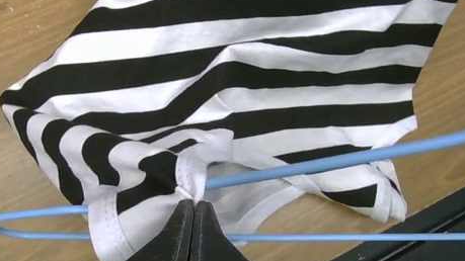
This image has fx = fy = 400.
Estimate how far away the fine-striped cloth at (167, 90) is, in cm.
31.8
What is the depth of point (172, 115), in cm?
27.8
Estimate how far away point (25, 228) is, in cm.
30.9
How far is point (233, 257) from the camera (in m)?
0.09
